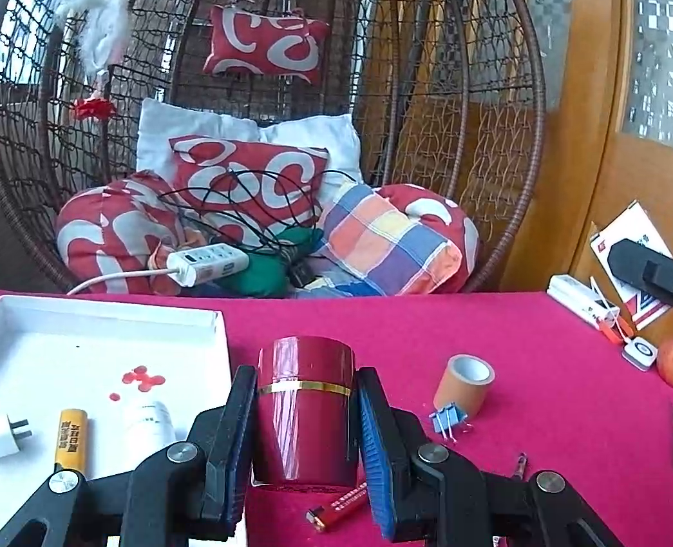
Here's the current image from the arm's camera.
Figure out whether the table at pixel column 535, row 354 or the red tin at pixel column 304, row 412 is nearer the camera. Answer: red tin
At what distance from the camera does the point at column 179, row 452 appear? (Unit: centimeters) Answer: 7.3
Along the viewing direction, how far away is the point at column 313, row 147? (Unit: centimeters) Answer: 96.9
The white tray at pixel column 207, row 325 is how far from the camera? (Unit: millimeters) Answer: 387
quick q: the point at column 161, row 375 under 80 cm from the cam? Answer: yep
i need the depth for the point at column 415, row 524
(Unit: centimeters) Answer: 6.4
